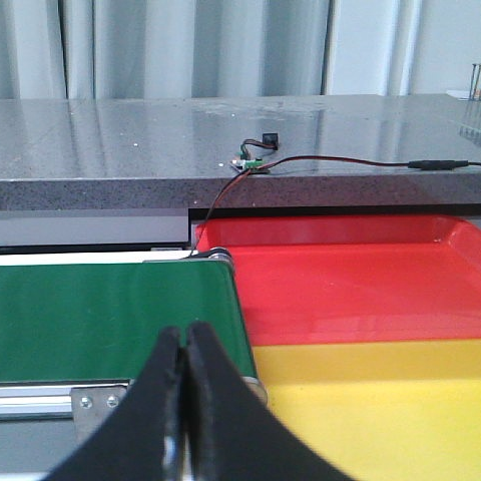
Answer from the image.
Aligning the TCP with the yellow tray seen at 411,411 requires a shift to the right.
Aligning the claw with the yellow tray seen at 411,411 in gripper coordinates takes 16.2 cm right and 17.8 cm down.
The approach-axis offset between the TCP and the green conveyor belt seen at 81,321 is 20.6 cm.
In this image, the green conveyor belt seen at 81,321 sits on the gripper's left.
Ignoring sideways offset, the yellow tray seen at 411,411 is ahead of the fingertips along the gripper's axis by 19.3 cm.
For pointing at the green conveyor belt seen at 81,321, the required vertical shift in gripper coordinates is down.
